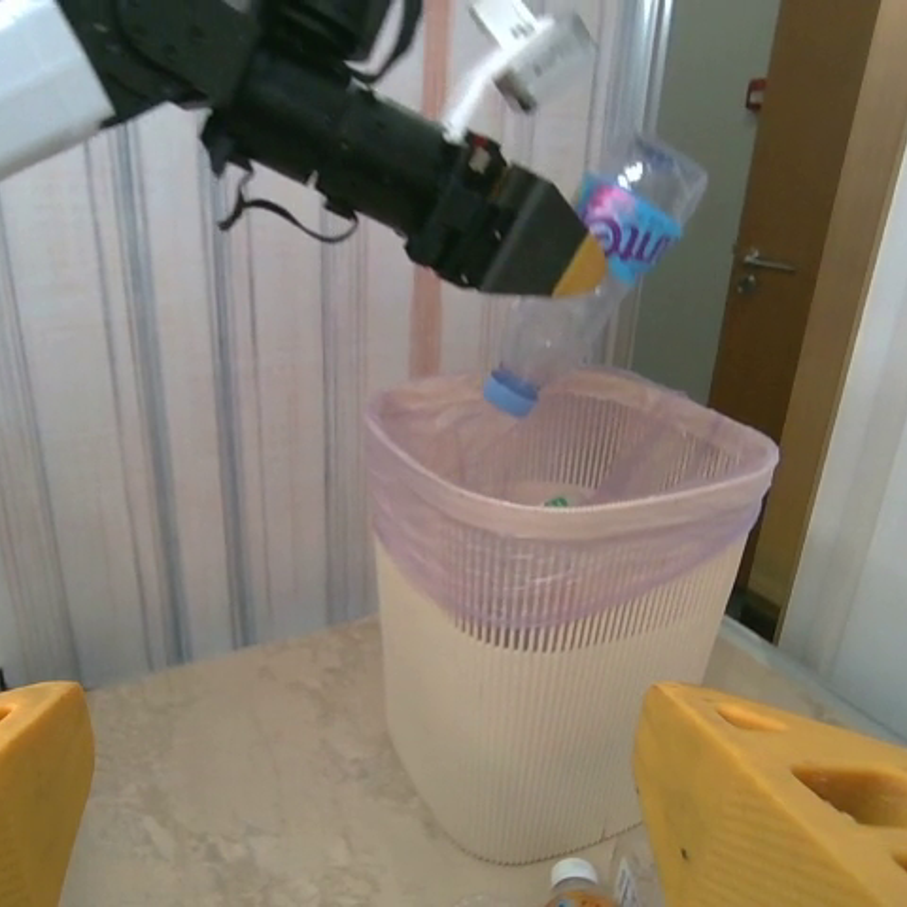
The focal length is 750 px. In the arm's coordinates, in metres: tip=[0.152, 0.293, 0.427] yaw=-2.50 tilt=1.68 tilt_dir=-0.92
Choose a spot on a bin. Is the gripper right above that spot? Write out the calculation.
Bin: at (571, 624)
Spot straight below the gripper: below the picture
Error right in the picture ≈ 0.121 m
Error up in the picture ≈ 0.305 m
Picture right, in the arm's axes = (cos(yaw), sin(yaw)) = (cos(-2.50), sin(-2.50)) = (-0.801, -0.598)
Picture up, in the arm's axes = (-sin(yaw), cos(yaw)) = (0.598, -0.801)
Move = error right × picture right + error up × picture up = 0.121 × (-0.801, -0.598) + 0.305 × (0.598, -0.801) = (0.085, -0.317) m
New position = tip + move = (0.152, 0.293) + (0.085, -0.317) = (0.237, -0.024) m
Distance to move = √(0.085² + (-0.317)²) = 0.328 m
Lined up (within 0.02 m)? 0.328 ≥ 0.02, so no
